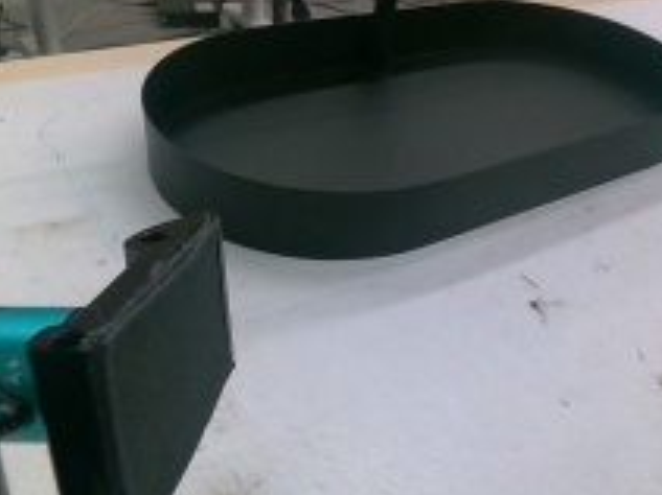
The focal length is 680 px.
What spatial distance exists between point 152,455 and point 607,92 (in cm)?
38.4

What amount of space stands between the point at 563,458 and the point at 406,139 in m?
0.184

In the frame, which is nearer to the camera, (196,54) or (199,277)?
(199,277)

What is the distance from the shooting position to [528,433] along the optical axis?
0.637 ft

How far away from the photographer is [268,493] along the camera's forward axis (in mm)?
178

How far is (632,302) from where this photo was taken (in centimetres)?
24.3

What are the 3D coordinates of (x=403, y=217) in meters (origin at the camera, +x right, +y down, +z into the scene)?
(0.027, -0.011, 0.250)

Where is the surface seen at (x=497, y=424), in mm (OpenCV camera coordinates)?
(49, 52, 197)

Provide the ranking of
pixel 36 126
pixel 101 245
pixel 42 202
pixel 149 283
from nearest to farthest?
pixel 149 283 < pixel 101 245 < pixel 42 202 < pixel 36 126

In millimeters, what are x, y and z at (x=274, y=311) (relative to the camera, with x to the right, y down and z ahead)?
(-18, 21, 232)

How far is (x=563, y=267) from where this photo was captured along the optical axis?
0.257 m

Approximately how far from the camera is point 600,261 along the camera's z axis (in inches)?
10.32

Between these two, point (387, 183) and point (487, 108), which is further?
point (487, 108)

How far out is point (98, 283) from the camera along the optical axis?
0.240 m

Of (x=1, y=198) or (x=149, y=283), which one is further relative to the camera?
(x=1, y=198)

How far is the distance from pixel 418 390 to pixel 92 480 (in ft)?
0.472

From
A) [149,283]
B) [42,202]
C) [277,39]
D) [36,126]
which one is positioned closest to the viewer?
[149,283]

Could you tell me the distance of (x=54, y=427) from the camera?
0.239 ft

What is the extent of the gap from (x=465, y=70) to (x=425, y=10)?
1.68 inches

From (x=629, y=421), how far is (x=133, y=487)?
0.169 meters

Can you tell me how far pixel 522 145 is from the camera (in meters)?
0.333

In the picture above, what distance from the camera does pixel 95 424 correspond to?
0.236ft

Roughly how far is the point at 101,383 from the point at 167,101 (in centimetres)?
26.4
